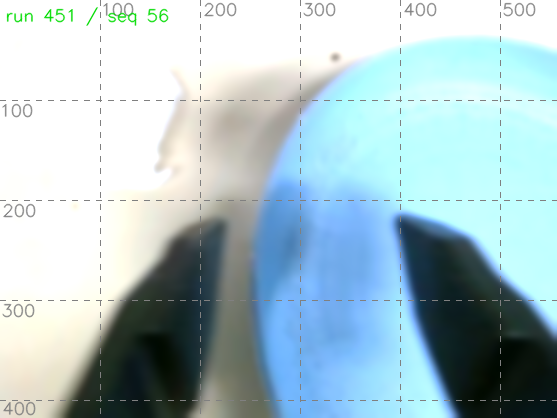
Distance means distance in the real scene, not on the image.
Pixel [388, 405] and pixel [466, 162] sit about 4.2 inches from each other.
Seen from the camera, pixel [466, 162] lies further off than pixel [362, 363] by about 1.6 inches.
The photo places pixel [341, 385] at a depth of 4.2 inches.
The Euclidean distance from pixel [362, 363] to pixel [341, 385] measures 0.4 inches.
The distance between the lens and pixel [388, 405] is 4.2 inches.
